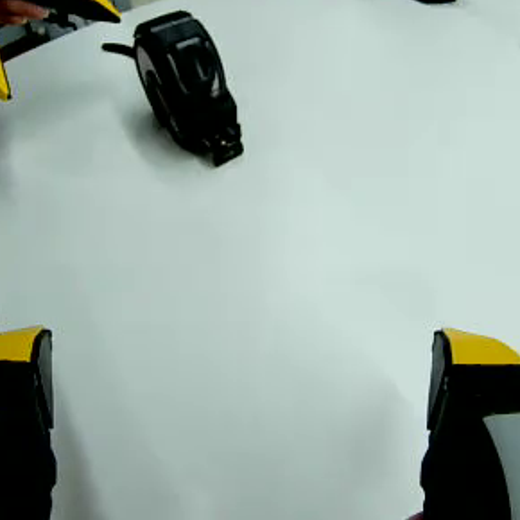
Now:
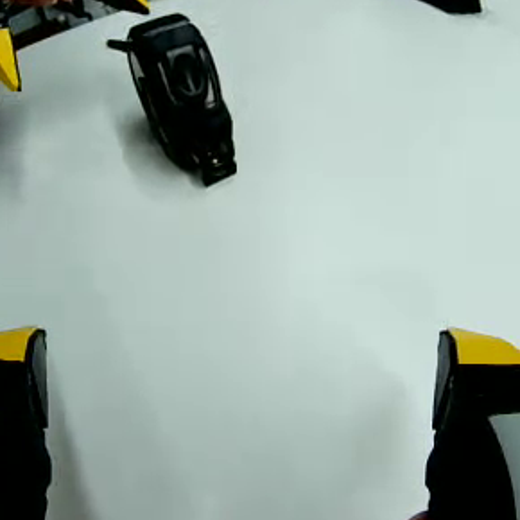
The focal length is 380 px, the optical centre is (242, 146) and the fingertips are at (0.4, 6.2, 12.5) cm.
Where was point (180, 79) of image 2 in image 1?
[189, 69]
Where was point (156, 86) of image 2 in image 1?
[167, 77]
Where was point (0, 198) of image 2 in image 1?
[13, 193]
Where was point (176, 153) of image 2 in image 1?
[186, 139]
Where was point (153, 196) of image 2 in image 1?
[165, 180]
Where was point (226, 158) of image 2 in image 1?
[233, 140]
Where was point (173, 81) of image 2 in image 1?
[182, 71]
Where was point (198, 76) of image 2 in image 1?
[206, 65]
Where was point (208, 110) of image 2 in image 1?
[214, 97]
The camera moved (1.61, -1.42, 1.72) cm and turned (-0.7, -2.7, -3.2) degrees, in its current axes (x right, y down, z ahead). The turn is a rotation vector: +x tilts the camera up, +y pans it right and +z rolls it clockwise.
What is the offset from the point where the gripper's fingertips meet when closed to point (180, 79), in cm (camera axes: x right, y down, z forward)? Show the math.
In image 1: (189, 69)
Lens distortion: small
Corrected for the turn = (189, 69) rotated by (0.7, 2.7, 3.2) degrees = (212, 62)
Disparity in x = 212 - 180 = 32 px
Pixels from centre = 212 - 242 = -30 px
Depth = (focal length * move right - pixels from centre * move ahead) / disparity = (380 * 1.61 - (-30) * 1.72) / 32 = (611.8 - (-51.6)) / 32 = 663.4 / 32 = 20.7 cm
Right of the camera = (x - centre x) * depth / focal length = (180 - 242) * 20.7 / 380 = -3.4 cm
Down from the camera = (y - centre y) * depth / focal length = (79 - 146) * 20.7 / 380 = -3.6 cm
Offset = (right, down, depth) - fingertips = (-3.4, -3.6, 20.7) - (0.4, 6.2, 12.5) = (-3.8, -9.8, 8.2) cm
Between the fingers? no
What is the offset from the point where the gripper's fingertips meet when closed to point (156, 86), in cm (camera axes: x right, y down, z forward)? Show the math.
In image 1: (167, 77)
Lens distortion: small
Corrected for the turn = (167, 77) rotated by (0.7, 2.7, 3.2) degrees = (189, 69)
Disparity in x = 189 - 156 = 33 px
Pixels from centre = 189 - 242 = -53 px
Depth = (focal length * move right - pixels from centre * move ahead) / disparity = (380 * 1.61 - (-53) * 1.72) / 33 = (611.8 - (-91.16)) / 33 = 702.96 / 33 = 21.3 cm
Right of the camera: about -5.0 cm
Down from the camera: about -3.4 cm
Offset = (right, down, depth) - fingertips = (-5.0, -3.4, 21.3) - (0.4, 6.2, 12.5) = (-5.4, -9.6, 8.8) cm
Between the fingers? no
